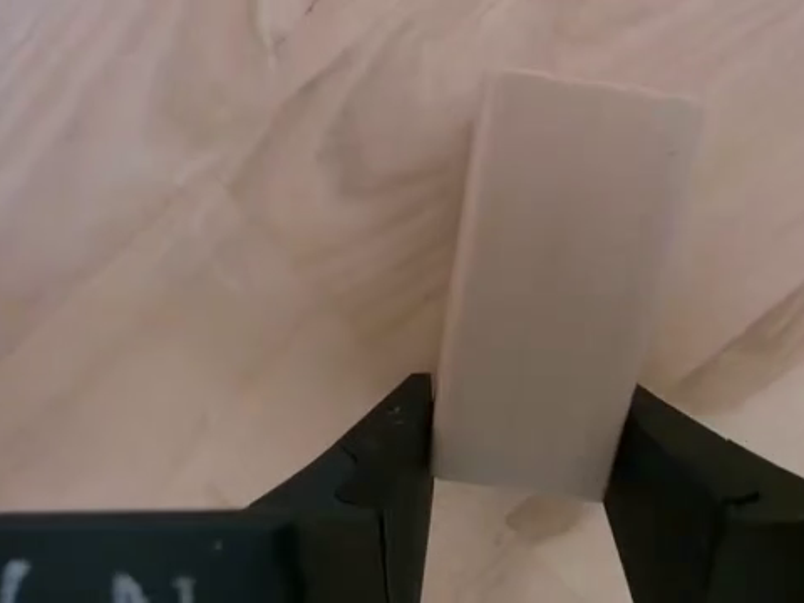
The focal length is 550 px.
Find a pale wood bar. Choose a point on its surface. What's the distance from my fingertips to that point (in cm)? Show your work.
Where the fingertips would meet: at (505, 401), depth ≈ 11.0 cm
Pale wood bar: at (566, 277), depth ≈ 8.2 cm
Forward = object depth - fingertip depth = 8.2 - 11.0 = -2.8 cm
Right of the fingertips ≈ 0.7 cm
Down from the fingertips ≈ -2.4 cm
Distance = √(forward² + right² + down²) = √((-2.8)² + 0.7² + (-2.4)²) = 3.8 cm
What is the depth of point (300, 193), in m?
0.11
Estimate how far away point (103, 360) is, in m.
0.11
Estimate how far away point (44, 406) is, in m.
0.11
